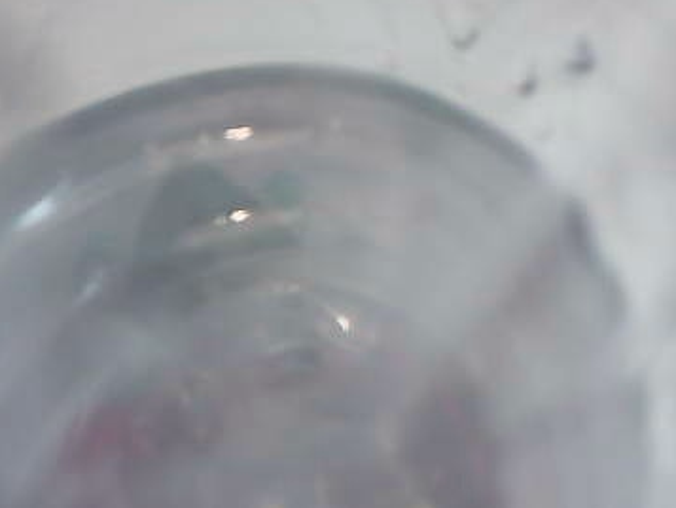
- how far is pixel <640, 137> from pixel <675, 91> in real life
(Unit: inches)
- 1.1 inches
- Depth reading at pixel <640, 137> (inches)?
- 10.6 inches
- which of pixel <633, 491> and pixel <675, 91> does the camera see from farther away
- Pixel <675, 91>
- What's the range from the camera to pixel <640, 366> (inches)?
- 8.1 inches
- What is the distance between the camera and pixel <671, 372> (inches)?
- 8.0 inches
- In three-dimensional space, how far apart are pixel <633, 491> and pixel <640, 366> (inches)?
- 1.3 inches
